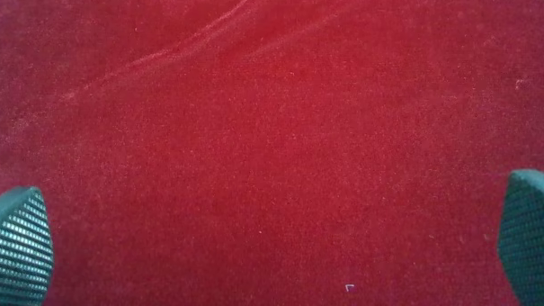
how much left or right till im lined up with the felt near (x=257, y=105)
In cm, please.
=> 0.1 centimeters left.
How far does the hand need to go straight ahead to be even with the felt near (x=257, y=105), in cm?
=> 28.2 centimeters.
